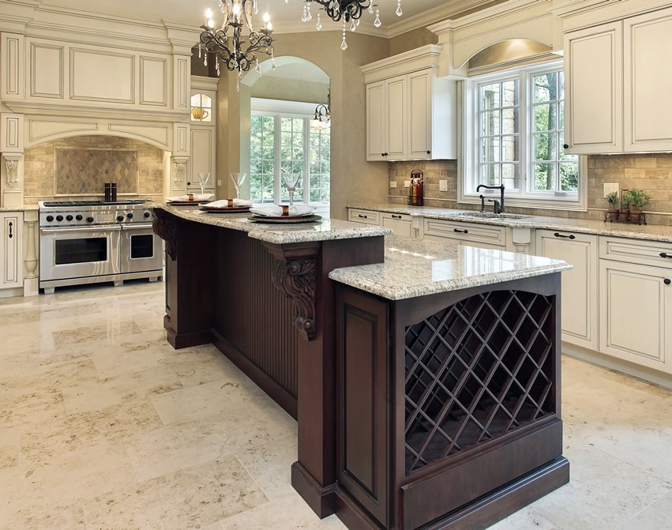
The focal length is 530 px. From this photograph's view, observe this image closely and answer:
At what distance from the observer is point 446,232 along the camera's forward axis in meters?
4.71

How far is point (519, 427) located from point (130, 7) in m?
5.91

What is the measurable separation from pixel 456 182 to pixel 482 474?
4.11 m

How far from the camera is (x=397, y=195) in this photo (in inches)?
254

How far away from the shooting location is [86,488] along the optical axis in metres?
2.15

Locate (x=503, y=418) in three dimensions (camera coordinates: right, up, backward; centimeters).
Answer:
(64, -59, -204)

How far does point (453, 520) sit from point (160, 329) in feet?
10.8

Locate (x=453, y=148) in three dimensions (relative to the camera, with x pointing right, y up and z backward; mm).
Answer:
(1222, 1214, -5516)

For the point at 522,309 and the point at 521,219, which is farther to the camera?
the point at 521,219

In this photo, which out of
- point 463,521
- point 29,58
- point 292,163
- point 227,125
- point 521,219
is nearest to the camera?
point 463,521

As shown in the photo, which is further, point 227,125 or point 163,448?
point 227,125

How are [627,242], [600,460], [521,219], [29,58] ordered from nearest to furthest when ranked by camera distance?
1. [600,460]
2. [627,242]
3. [521,219]
4. [29,58]

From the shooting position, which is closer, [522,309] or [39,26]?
[522,309]

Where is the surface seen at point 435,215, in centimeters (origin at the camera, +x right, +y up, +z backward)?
(90, 45, -482)

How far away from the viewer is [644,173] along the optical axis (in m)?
3.80

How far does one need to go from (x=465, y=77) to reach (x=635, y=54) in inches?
80.3

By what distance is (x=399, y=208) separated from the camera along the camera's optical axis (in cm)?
557

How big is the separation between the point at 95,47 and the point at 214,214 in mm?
4199

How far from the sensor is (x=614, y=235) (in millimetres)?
3330

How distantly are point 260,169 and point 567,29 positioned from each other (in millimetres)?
5824

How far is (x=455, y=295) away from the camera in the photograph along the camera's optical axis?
5.88ft

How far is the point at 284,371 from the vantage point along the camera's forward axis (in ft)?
9.39

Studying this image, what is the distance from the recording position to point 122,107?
623 centimetres
